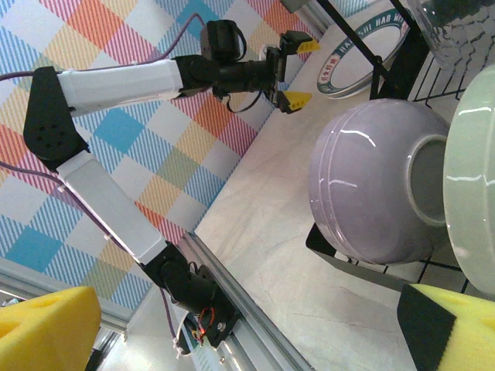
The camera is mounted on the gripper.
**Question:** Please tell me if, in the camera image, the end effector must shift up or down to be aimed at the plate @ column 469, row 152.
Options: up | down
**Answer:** up

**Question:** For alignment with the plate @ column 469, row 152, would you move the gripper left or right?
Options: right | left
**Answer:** right

